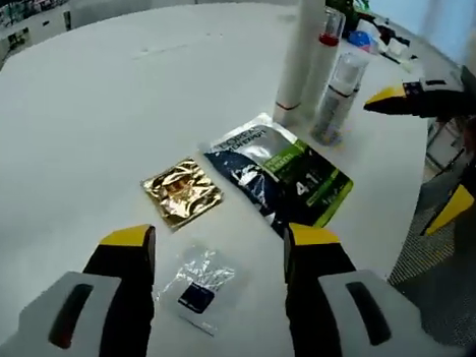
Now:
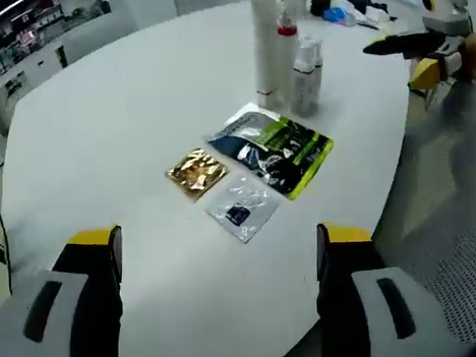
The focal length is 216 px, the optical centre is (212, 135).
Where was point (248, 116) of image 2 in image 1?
[259, 131]
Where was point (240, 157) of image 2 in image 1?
[242, 183]
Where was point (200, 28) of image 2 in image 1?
[218, 20]
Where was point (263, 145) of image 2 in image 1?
[274, 173]
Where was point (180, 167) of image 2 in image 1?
[162, 180]
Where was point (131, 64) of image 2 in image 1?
[135, 41]
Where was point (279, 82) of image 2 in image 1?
[304, 98]
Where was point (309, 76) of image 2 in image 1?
[345, 100]
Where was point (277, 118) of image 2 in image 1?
[293, 140]
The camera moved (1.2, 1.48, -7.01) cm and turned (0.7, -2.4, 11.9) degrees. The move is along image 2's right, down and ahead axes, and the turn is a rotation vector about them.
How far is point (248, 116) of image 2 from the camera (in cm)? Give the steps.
Same point in image 1: (259, 131)
Lens distortion: small
Without the rotation = (259, 131) rotated by (-0.7, 2.4, -11.9) degrees = (267, 123)
Disparity in x = 267 - 248 = 19 px
Pixels from centre = 267 - 212 = 55 px
Depth = (focal length * move right - pixels from centre * move ahead) / disparity = (216 * 1.2 - 55 * (-7.01)) / 19 = (259.2 - (-385.55)) / 19 = 644.75 / 19 = 33.9 cm
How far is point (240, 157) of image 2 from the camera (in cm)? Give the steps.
Same point in image 1: (242, 183)
Lens distortion: small
Without the rotation = (242, 183) rotated by (-0.7, 2.4, -11.9) degrees = (261, 178)
Disparity in x = 261 - 240 = 21 px
Pixels from centre = 261 - 212 = 49 px
Depth = (focal length * move right - pixels from centre * move ahead) / disparity = (216 * 1.2 - 49 * (-7.01)) / 21 = (259.2 - (-343.49)) / 21 = 602.69 / 21 = 28.7 cm
